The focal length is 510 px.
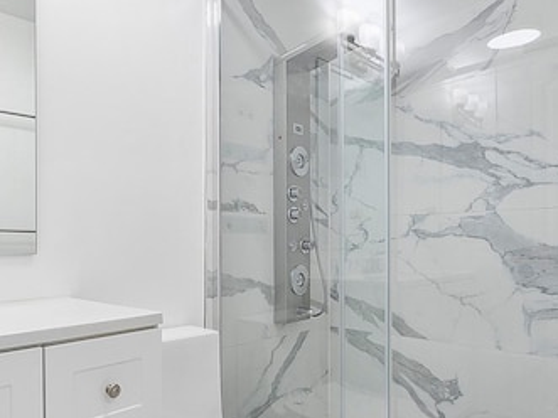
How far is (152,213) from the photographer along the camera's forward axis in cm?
180

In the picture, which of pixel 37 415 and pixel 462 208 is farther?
pixel 462 208

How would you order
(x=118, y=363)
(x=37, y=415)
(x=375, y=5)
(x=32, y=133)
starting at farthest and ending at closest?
(x=375, y=5)
(x=32, y=133)
(x=118, y=363)
(x=37, y=415)

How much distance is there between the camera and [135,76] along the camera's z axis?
1.78 metres

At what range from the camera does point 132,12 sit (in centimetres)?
179

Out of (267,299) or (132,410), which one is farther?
(267,299)

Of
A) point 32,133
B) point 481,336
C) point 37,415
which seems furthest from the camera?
point 481,336

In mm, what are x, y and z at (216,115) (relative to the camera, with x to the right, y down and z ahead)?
(-263, -378, 2090)

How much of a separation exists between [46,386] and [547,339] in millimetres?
1971

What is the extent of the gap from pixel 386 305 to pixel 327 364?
0.38 meters

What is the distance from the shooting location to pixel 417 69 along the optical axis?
2437 millimetres

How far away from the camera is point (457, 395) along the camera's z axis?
2.30 metres

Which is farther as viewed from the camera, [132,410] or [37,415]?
[132,410]

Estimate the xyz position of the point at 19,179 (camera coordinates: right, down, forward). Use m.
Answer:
(-0.75, -0.09, 1.38)

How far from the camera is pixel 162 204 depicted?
6.06 feet

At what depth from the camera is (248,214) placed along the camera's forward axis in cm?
211

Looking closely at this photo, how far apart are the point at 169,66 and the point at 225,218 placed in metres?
0.63

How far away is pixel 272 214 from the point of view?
2.14m

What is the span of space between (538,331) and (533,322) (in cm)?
4

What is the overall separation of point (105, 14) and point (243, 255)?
103cm

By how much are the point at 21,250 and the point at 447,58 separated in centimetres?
194

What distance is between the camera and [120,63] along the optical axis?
1.73 m

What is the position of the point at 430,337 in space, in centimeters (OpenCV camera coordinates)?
(66, 58, 237)
